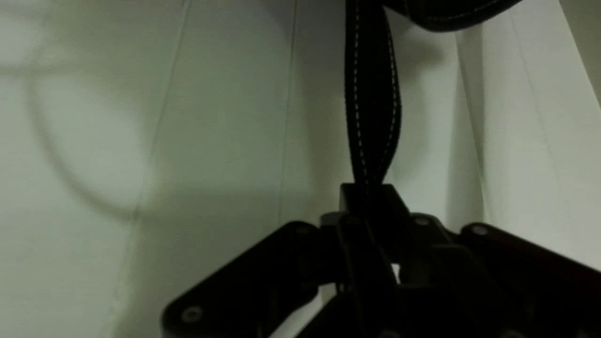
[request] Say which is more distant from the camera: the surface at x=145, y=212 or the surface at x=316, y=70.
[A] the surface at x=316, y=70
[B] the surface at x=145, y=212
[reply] A
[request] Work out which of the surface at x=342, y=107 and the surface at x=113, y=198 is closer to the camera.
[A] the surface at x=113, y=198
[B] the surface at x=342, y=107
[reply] A
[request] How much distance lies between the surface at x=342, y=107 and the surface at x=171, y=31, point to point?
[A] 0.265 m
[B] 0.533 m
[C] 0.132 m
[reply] C
